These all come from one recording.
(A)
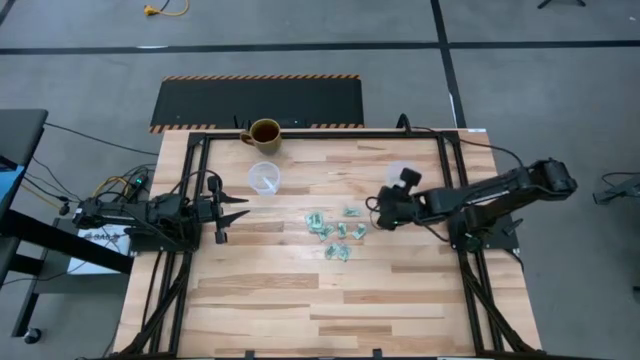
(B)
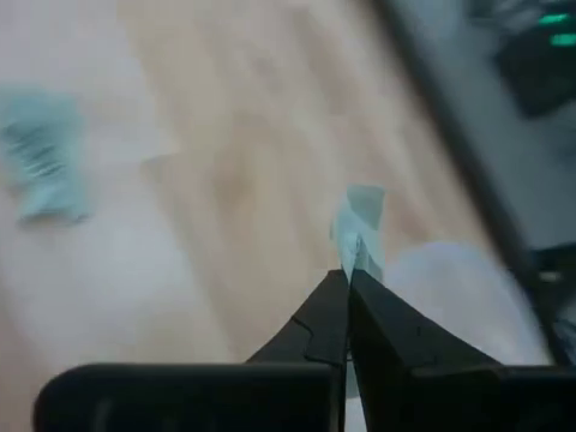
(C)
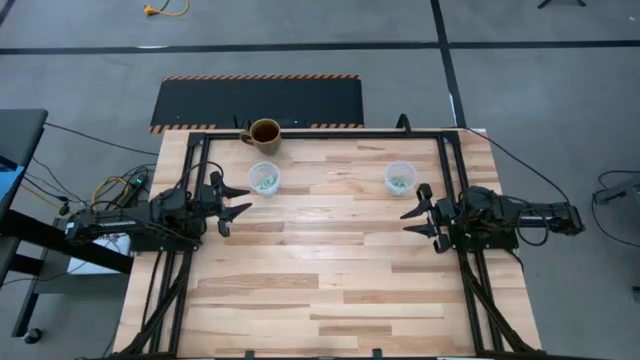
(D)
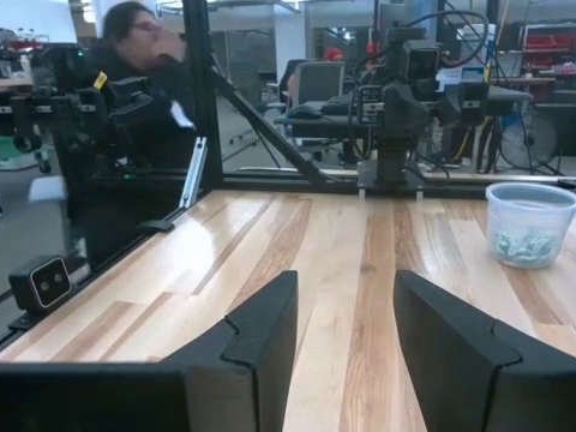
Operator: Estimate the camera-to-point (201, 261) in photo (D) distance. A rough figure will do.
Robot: 21 inches
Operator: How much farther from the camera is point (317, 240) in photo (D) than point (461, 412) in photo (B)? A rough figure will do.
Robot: 21 inches
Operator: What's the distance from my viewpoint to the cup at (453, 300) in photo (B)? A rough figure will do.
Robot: 12 inches
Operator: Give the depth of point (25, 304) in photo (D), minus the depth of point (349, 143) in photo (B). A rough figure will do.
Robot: 5 inches
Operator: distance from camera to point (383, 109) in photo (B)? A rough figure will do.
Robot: 13 inches
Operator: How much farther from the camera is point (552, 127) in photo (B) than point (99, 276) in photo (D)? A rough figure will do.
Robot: 78 inches
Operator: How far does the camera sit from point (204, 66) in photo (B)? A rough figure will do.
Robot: 10 inches
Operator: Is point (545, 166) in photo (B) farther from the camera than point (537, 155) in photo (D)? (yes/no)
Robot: no
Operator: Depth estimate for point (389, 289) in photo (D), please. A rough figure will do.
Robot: 18 inches
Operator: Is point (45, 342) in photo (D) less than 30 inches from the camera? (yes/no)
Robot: yes
